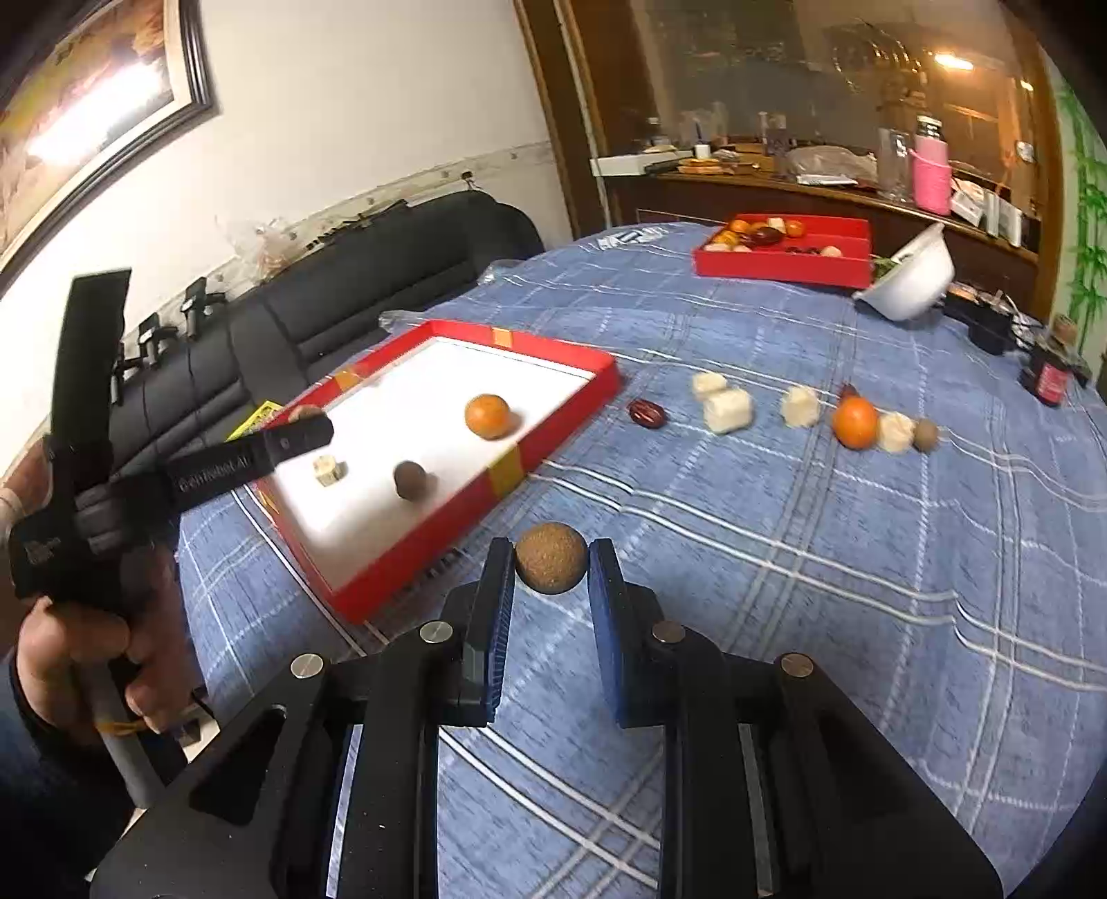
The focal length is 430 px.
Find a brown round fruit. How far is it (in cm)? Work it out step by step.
Position in the image: (551, 554)
Edge pixels: (551, 522), (551, 594)
Size in the image = 594 - 522 = 72 px
Real size ≈ 2.0 cm
Depth = focal length × real size / size in the image = 430 × 2.0 / 72 = 11.9 cm
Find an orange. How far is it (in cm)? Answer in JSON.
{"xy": [855, 422], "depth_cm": 21.6}
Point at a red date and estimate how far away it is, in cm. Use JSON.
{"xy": [647, 413], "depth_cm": 28.3}
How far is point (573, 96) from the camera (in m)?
1.109
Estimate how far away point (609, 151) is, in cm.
105.7
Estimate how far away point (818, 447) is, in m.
0.238
